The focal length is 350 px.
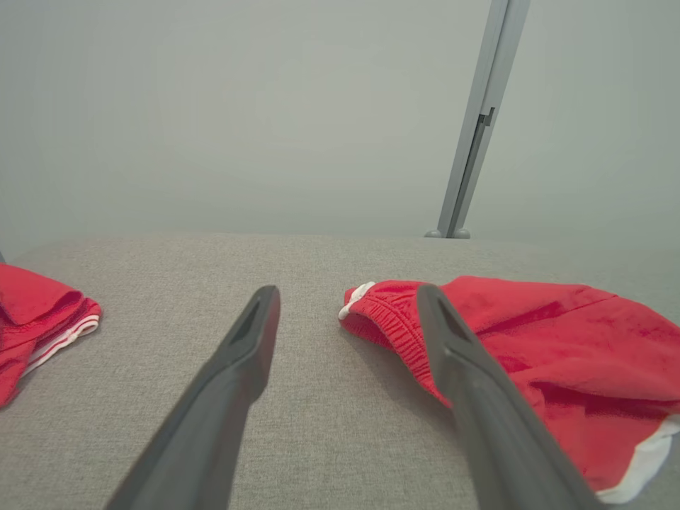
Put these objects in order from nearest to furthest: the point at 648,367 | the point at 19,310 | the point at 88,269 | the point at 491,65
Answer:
the point at 648,367
the point at 19,310
the point at 88,269
the point at 491,65

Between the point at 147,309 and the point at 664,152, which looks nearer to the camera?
the point at 147,309

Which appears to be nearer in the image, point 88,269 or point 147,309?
point 147,309

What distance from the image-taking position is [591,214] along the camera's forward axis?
2.629ft

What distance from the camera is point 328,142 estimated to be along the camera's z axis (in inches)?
26.66

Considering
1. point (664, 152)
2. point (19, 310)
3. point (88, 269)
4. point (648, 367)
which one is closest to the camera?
point (648, 367)

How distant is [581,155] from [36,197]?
3.673ft

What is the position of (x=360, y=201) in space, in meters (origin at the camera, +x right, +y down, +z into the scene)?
(0.045, -0.114, 0.744)

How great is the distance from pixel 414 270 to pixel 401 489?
23.6cm

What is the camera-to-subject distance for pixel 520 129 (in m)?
0.696

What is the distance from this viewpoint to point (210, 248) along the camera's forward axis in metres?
0.416

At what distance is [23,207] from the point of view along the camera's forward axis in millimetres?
700

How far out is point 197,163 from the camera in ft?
2.233

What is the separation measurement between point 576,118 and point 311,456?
2.632 feet

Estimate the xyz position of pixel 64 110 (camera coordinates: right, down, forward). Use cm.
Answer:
(-47.6, -25.0, 61.5)

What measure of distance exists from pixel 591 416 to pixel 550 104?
0.663 meters

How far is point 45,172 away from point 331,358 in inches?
28.30

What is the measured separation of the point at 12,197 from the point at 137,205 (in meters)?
0.235

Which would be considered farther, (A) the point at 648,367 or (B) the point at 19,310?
(B) the point at 19,310

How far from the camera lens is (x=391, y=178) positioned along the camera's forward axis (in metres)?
0.724

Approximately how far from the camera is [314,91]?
2.068 ft

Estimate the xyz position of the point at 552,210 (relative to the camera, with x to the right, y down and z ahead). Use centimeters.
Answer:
(50.1, -10.7, 79.0)

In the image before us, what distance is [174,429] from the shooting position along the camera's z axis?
61mm
